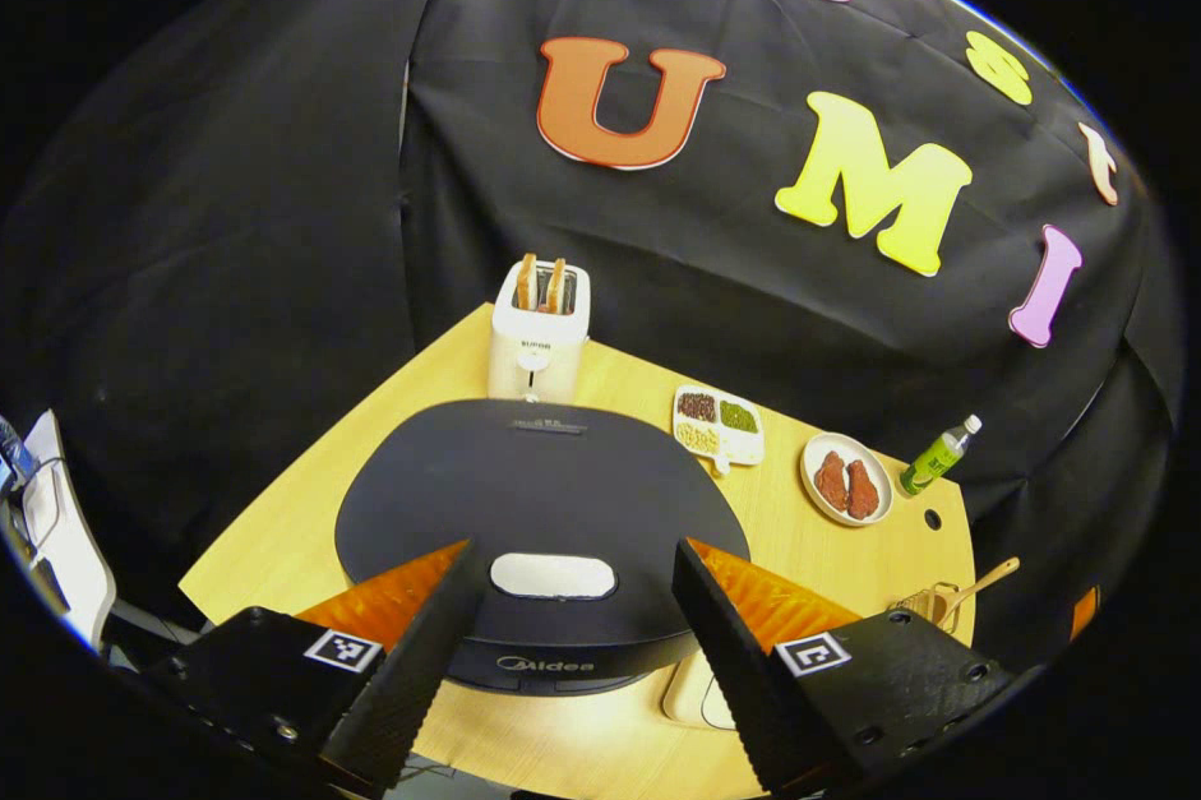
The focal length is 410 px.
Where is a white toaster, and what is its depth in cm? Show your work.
Location: (536, 328)
Endpoints: (492, 324), (587, 332)
Size in the image = √((587 - 492)² + (332 - 324)²) = 95 px
Actual size ≈ 11.1 cm
Distance = focal length · actual size / size in the image = 410 · 11.1 / 95 = 47.9 cm
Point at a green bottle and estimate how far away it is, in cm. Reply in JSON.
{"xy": [934, 454], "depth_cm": 48.1}
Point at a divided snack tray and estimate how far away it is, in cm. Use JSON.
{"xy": [719, 420], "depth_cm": 60.5}
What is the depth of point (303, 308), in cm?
65.4
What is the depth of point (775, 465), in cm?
55.9
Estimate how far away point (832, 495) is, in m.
0.50
